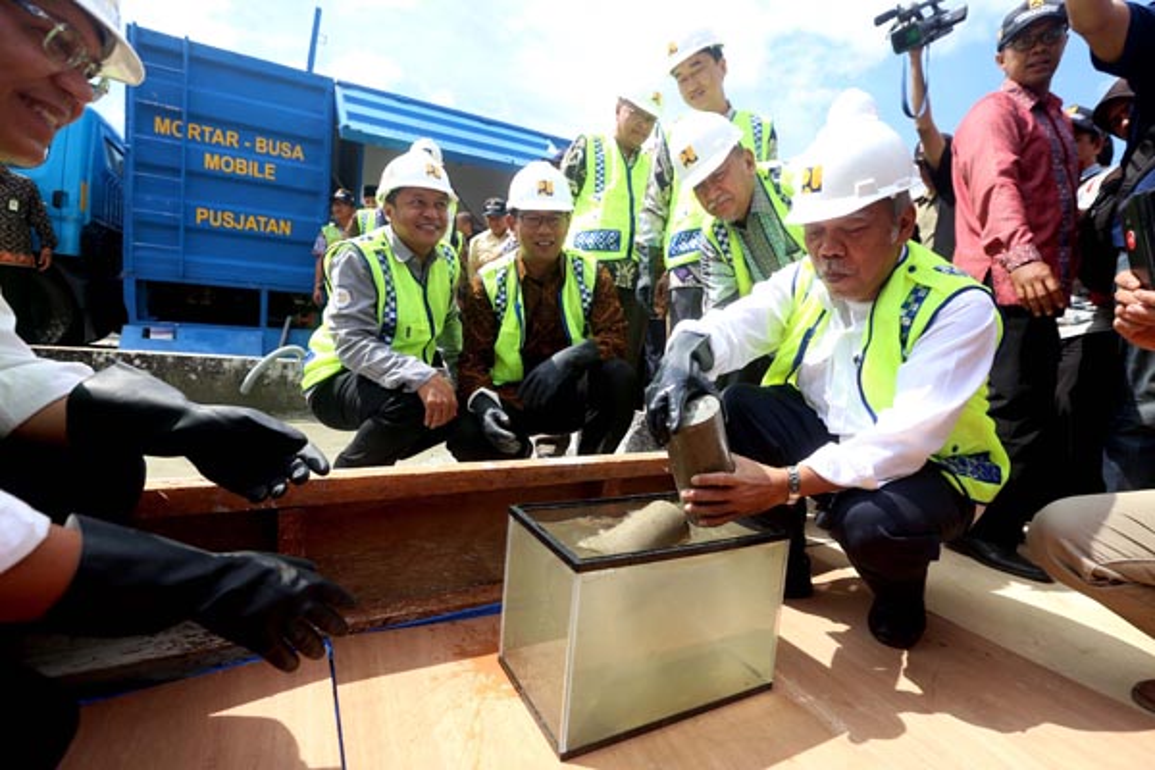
[INFO] nearer of the white hard hat at (849, 164) and the leather shoe at (1000, 557): white hard hat
[INFO] the dark trousers at (853, 514) vs the black glove at (199, 593) closest: black glove
[INFO] the man in white hard hat at (851, 382)–the white hard hat at (849, 164) distance (metres): 0.4
